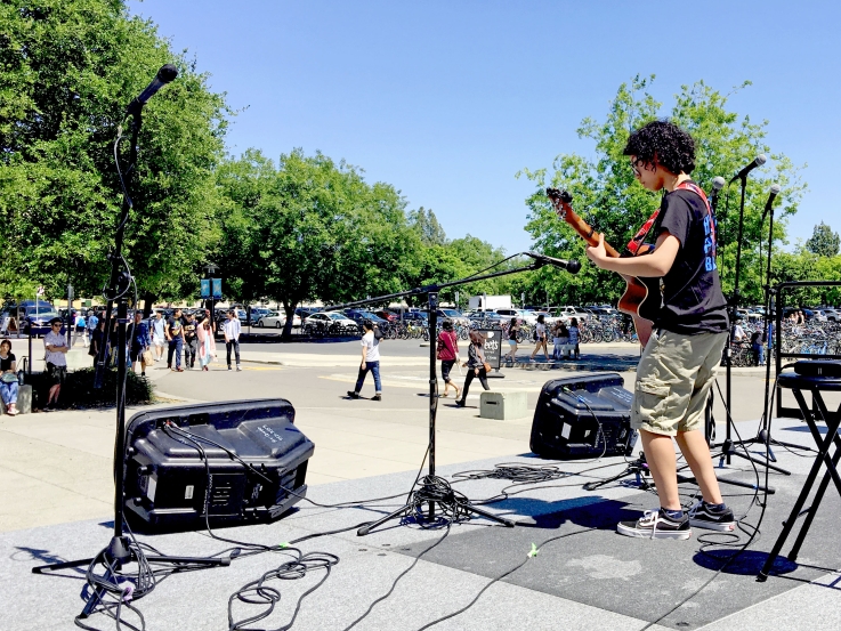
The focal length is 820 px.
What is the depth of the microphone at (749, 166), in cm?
627.0
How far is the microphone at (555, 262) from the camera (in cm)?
456.2
